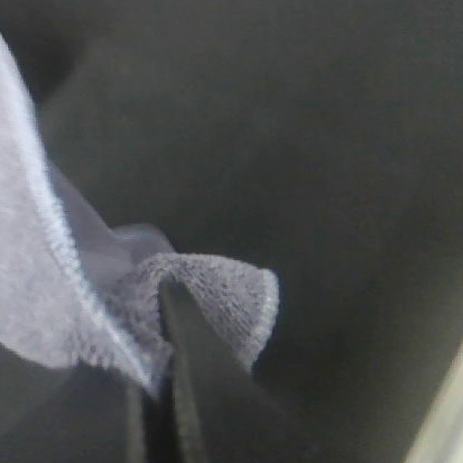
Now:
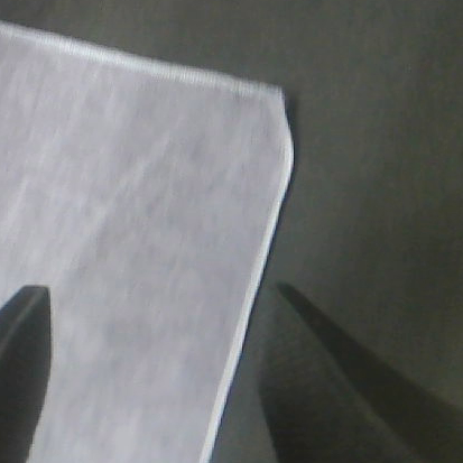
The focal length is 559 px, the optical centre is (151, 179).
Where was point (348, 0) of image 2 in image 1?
[349, 208]
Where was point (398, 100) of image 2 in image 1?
[374, 276]
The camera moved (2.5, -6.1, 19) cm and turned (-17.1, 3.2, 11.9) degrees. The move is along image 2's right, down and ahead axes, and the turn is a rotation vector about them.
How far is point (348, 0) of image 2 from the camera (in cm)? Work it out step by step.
Same point in image 1: (349, 208)
Lens distortion: small
Without the rotation = (349, 208) rotated by (17.1, -3.2, -11.9) degrees = (306, 1)
Parallax in x = 306 − 348 = -42 px
Pixels from centre = 306 − 151 = 155 px
Depth = (focal length × move right − pixels from centre × move ahead) / parallax = (559 × 2.5 − 155 × 19) / (-42) = (1397.5 − 2945) / (-42) = -1547.5 / (-42) = 36.8 cm
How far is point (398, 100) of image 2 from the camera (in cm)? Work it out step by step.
Same point in image 1: (374, 276)
Lens distortion: small
Without the rotation = (374, 276) rotated by (17.1, -3.2, -11.9) degrees = (337, 64)
Parallax in x = 337 − 398 = -61 px
Pixels from centre = 337 − 151 = 186 px
Depth = (focal length × move right − pixels from centre × move ahead) / parallax = (559 × 2.5 − 186 × 19) / (-61) = (1397.5 − 3534) / (-61) = -2136.5 / (-61) = 35.0 cm
